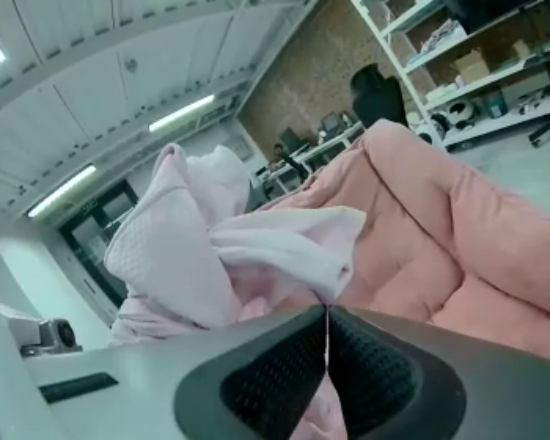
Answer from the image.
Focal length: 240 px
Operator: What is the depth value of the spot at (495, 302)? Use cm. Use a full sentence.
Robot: The spot at (495, 302) is at a depth of 36 cm.
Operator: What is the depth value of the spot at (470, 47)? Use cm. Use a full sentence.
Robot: The spot at (470, 47) is at a depth of 149 cm.
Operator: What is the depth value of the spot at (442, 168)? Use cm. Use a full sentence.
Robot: The spot at (442, 168) is at a depth of 48 cm.
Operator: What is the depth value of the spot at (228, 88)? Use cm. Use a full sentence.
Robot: The spot at (228, 88) is at a depth of 438 cm.
